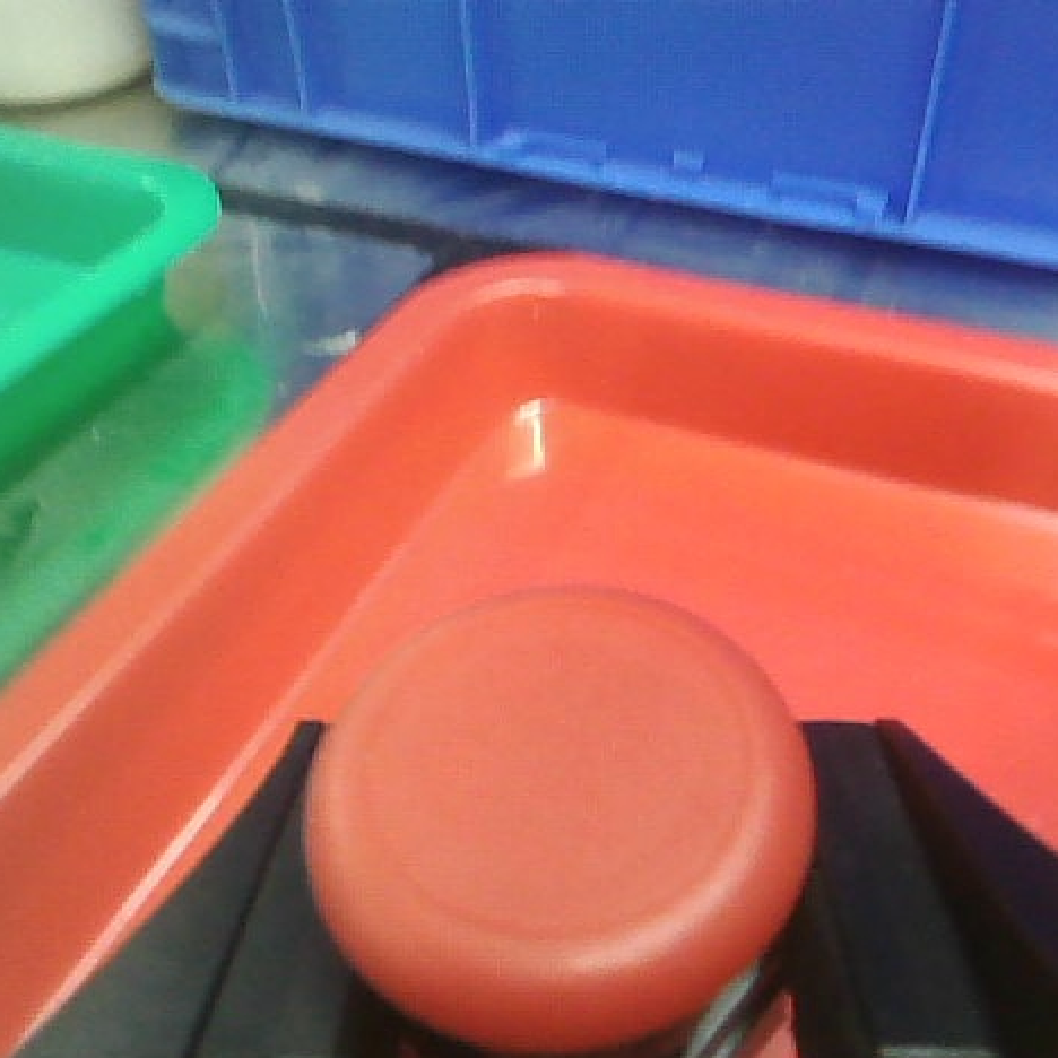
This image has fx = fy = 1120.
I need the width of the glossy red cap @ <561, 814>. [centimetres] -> 4 centimetres
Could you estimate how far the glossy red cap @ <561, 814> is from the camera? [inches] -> 3 inches
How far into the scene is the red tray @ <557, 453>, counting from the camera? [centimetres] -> 26 centimetres
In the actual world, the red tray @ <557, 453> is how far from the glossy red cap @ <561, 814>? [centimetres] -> 18 centimetres
